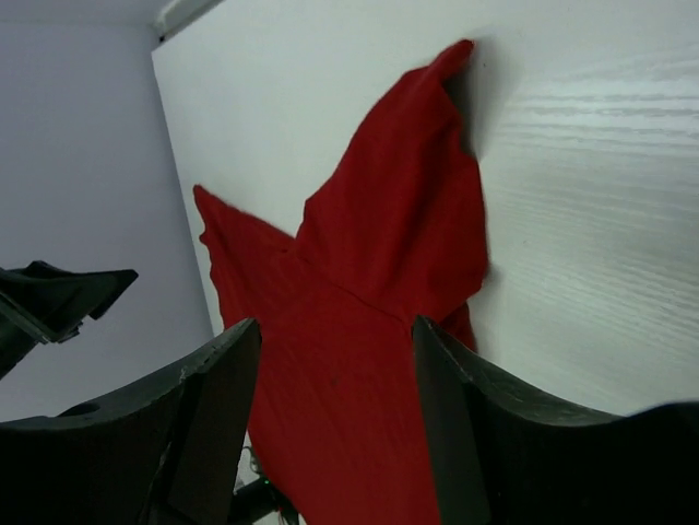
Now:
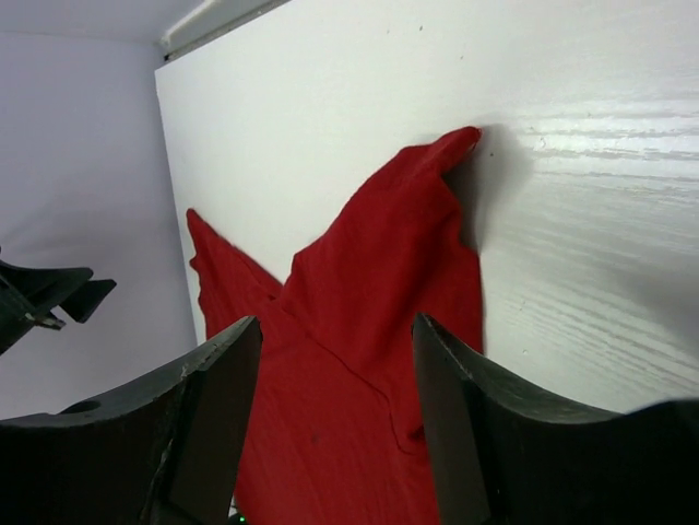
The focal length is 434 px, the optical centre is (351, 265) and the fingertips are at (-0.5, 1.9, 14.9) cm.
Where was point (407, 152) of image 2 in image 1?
[408, 76]
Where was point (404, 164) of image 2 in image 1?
[406, 86]
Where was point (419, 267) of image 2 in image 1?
[425, 180]
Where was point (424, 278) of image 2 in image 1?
[430, 192]
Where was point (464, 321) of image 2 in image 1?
[468, 226]
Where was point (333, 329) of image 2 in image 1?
[346, 266]
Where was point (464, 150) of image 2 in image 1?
[460, 62]
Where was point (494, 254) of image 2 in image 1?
[492, 157]
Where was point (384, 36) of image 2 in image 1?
out of view
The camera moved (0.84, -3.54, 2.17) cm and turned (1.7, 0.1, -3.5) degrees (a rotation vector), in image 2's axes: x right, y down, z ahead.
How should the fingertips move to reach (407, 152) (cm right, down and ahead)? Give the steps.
In image 1: (408, 76)
Lens distortion: small
Corrected for the turn = (408, 76) rotated by (-1.7, -0.1, 3.5) degrees = (417, 95)
Parallax in y = 95 − 152 = -57 px
Pixels from centre = 95 − 265 = -170 px
Depth = (focal length × move down − pixels from centre × move ahead) ÷ parallax = (434 × (-3.54) − (-170) × 2.17) ÷ (-57) = (-1536.36 − (-368.9)) ÷ (-57) = -1167.46 ÷ (-57) = 20.5 cm
Right of the camera = (x − centre x) × depth ÷ focal length = (407 − 351) × 20.5 ÷ 434 = 2.6 cm
Down from the camera = (y − centre y) × depth ÷ focal length = (152 − 265) × 20.5 ÷ 434 = -5.3 cm
From the fingertips = (right, down, depth) − fingertips = (2.6, -5.3, 20.5) − (-0.5, 1.9, 14.9) = (3.1, -7.2, 5.6) cm
Would the fingertips close on that exact spot? no
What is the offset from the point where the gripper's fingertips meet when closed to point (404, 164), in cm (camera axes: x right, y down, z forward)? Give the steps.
In image 1: (406, 86)
Lens distortion: small
Corrected for the turn = (406, 86) rotated by (-1.7, -0.1, 3.5) degrees = (415, 105)
Parallax in y = 105 − 164 = -59 px
Pixels from centre = 105 − 265 = -160 px
Depth = (focal length × move down − pixels from centre × move ahead) ÷ parallax = (434 × (-3.54) − (-160) × 2.17) ÷ (-59) = (-1536.36 − (-347.2)) ÷ (-59) = -1189.16 ÷ (-59) = 20.2 cm
Right of the camera = (x − centre x) × depth ÷ focal length = (404 − 351) × 20.2 ÷ 434 = 2.5 cm
Down from the camera = (y − centre y) × depth ÷ focal length = (164 − 265) × 20.2 ÷ 434 = -4.7 cm
From the fingertips = (right, down, depth) − fingertips = (2.5, -4.7, 20.2) − (-0.5, 1.9, 14.9) = (3.0, -6.6, 5.3) cm
Would the fingertips close on that exact spot? no
